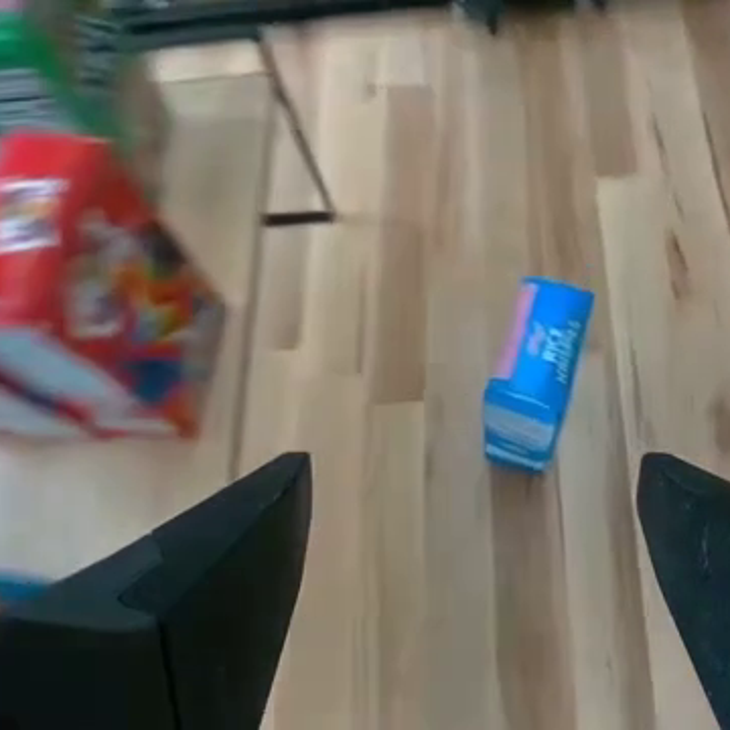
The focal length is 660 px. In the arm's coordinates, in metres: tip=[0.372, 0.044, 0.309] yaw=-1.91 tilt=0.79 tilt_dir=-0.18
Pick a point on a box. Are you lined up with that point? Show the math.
Box: pixel (530, 386)
Where the gripper would land if lowered vertically: (524, 621)
Gap right in the picture ≈ 0.011 m
Gap up in the picture ≈ 0.097 m
Picture right, in the arm's axes = (cos(yaw), sin(yaw)) = (cos(-1.91), sin(-1.91)) = (-0.333, -0.943)
Picture up, in the arm's axes = (-sin(yaw), cos(yaw)) = (0.943, -0.333)
Move = gap right × picture right + gap up × picture up = 0.011 × (-0.333, -0.943) + 0.097 × (0.943, -0.333) = (0.088, -0.043) m
Target = tip + move = (0.372, 0.044) + (0.088, -0.043) = (0.460, 0.001) m
Length of the move = √(0.088² + (-0.043)²) = 0.098 m
Lined up (within 0.02 m)? 0.098 ≥ 0.02, so no
